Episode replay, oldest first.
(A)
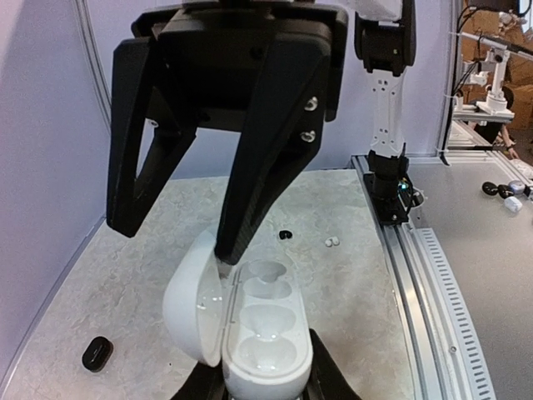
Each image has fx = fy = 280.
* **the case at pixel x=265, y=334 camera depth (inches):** 3
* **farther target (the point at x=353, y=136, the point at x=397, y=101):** point at x=353, y=136
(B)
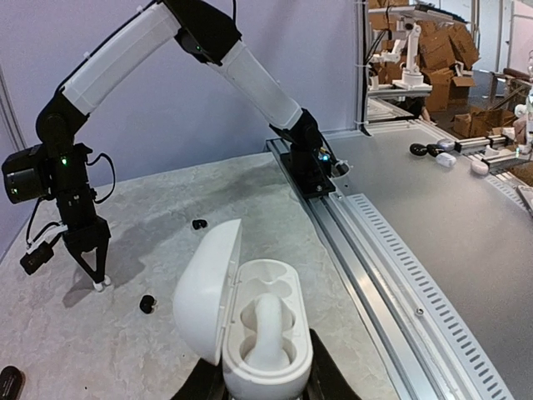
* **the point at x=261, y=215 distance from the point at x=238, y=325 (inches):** 18
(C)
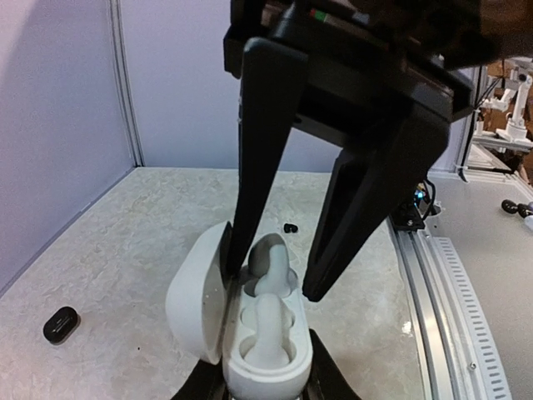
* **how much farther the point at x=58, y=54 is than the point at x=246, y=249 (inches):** 16
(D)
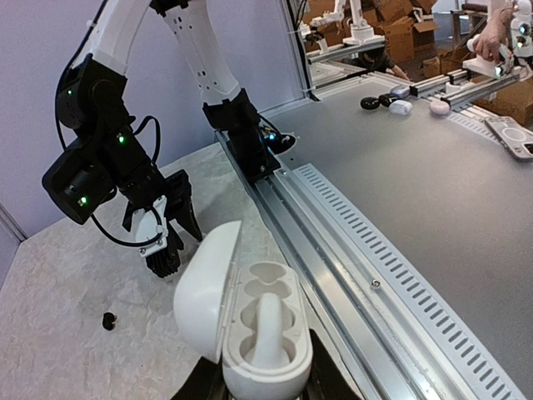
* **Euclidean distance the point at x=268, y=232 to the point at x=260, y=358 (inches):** 14
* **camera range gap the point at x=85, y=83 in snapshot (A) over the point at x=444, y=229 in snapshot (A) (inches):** 6
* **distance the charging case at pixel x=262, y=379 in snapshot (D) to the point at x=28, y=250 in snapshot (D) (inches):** 34
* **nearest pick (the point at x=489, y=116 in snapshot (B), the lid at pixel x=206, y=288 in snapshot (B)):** lid at pixel x=206, y=288 in snapshot (B)
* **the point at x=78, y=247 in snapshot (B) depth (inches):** 13
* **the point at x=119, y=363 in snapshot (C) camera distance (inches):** 12
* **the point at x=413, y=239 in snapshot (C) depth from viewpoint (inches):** 19
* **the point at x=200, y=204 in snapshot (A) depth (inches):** 28
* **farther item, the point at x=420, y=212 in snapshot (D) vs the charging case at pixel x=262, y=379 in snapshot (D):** point at x=420, y=212 in snapshot (D)
